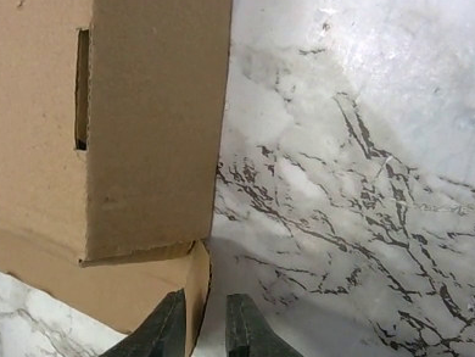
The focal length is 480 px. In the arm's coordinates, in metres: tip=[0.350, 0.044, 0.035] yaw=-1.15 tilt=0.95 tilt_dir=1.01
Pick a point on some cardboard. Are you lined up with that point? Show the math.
Cardboard: at (39, 87)
Where the gripper would land if lowered vertically: (246, 287)
Offset right in the picture ≈ -0.032 m
Offset up in the picture ≈ 0.064 m
Picture right, in the arm's axes = (cos(yaw), sin(yaw)) = (cos(-1.15), sin(-1.15)) = (0.408, -0.913)
Picture up, in the arm's axes = (-sin(yaw), cos(yaw)) = (0.913, 0.408)
Move = offset right * picture right + offset up * picture up = -0.032 * (0.408, -0.913) + 0.064 * (0.913, 0.408) = (0.045, 0.055) m
Goal = tip + move = (0.350, 0.044) + (0.045, 0.055) = (0.395, 0.099) m
Length of the move = sqrt(0.045^2 + 0.055^2) = 0.071 m
Lined up (within 0.02 m)? 0.071 >= 0.02, so no
